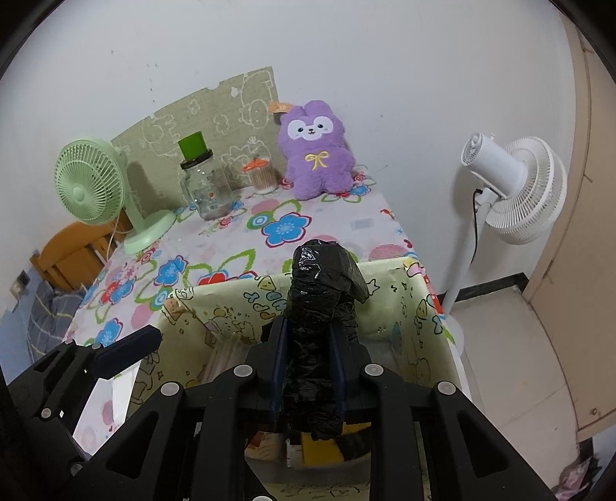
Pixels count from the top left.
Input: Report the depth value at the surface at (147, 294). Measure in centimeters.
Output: 34 cm.
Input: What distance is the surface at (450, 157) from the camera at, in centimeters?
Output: 54 cm.
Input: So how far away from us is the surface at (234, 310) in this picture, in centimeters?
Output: 18 cm.
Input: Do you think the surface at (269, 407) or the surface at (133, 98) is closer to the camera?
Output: The surface at (269, 407).
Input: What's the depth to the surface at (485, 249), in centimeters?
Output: 79 cm.
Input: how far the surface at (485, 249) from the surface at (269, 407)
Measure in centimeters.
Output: 105 cm.
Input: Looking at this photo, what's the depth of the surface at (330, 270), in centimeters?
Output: 11 cm.
